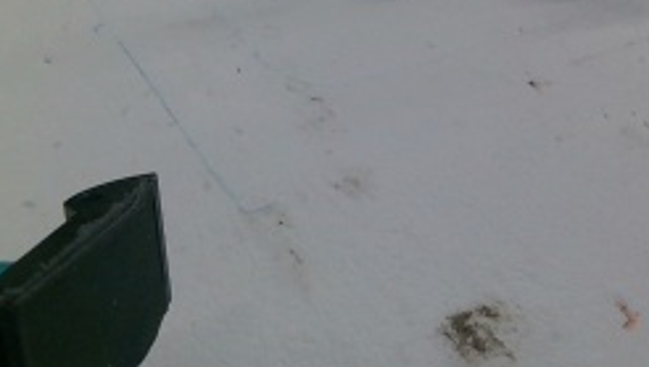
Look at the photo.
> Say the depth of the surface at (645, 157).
25.4 cm
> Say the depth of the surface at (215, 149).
23.2 cm
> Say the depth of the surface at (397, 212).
21.5 cm
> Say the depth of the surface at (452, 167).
23.6 cm
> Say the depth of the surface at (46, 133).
23.0 cm
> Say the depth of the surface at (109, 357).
7.9 cm
